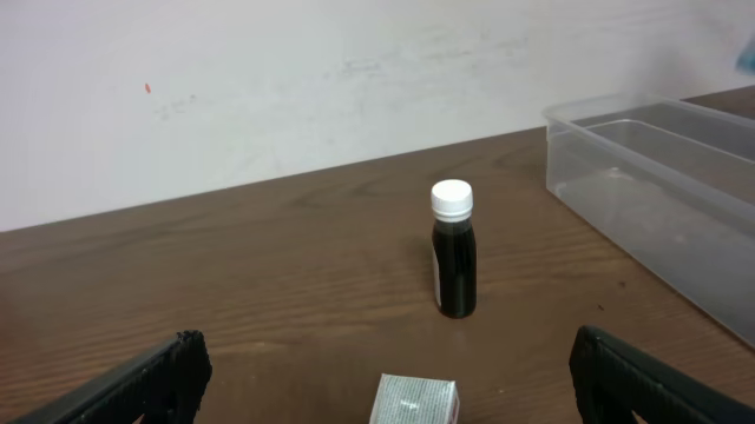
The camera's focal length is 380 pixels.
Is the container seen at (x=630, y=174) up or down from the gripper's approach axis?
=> down
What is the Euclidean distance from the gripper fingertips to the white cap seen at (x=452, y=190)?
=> about 0.198 m
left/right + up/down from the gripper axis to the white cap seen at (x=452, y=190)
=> 0.053 m right; 0.036 m down
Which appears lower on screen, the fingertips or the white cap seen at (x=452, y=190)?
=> the fingertips
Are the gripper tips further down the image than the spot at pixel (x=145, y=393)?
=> no
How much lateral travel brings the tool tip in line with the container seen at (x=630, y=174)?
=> 0.216 m right
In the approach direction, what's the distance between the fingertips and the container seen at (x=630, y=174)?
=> about 0.239 m
